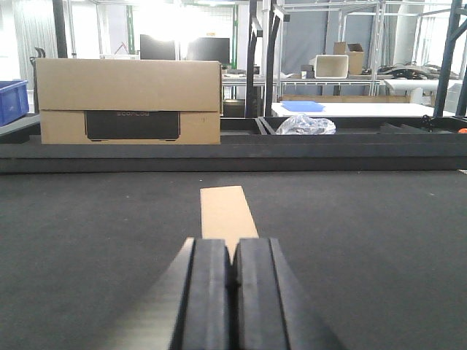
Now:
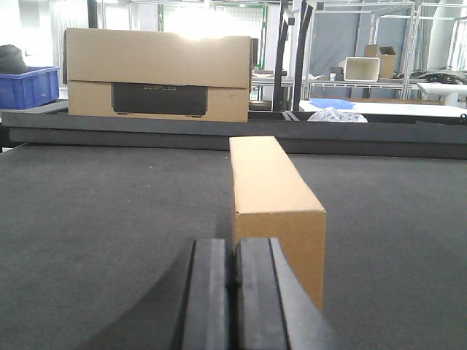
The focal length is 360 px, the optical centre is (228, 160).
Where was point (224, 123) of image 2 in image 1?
[197, 146]
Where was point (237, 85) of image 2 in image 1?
[208, 109]
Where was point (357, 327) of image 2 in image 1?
out of view
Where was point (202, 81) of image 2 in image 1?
[174, 106]
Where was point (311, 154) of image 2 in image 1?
[282, 172]
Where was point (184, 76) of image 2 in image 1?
[156, 101]
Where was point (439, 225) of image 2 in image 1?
[394, 248]
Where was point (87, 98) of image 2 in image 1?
[61, 127]
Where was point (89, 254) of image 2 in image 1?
[72, 304]
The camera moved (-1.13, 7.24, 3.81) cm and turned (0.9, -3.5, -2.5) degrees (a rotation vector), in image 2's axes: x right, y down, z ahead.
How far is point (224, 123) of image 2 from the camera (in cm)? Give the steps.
In image 1: (197, 146)
Lens distortion: small
Corrected for the turn = (197, 146) rotated by (-0.9, 3.5, 2.5) degrees = (220, 151)
Shift in y = 151 - 123 = 28 px
Pixels from centre = 151 - 160 = -9 px
Depth = (focal length * move down - pixels from centre * move ahead) / shift = (360 * 7.24 - (-9) * 3.81) / 28 = (2606.4 - (-34.29)) / 28 = 2640.69 / 28 = 94.3 cm
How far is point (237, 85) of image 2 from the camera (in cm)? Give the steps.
In image 1: (208, 109)
Lens distortion: small
Corrected for the turn = (208, 109) rotated by (-0.9, 3.5, 2.5) degrees = (232, 114)
Shift in y = 114 - 85 = 29 px
Pixels from centre = 114 - 160 = -46 px
Depth = (focal length * move down - pixels from centre * move ahead) / shift = (360 * 7.24 - (-46) * 3.81) / 29 = (2606.4 - (-175.26)) / 29 = 2781.66 / 29 = 95.9 cm
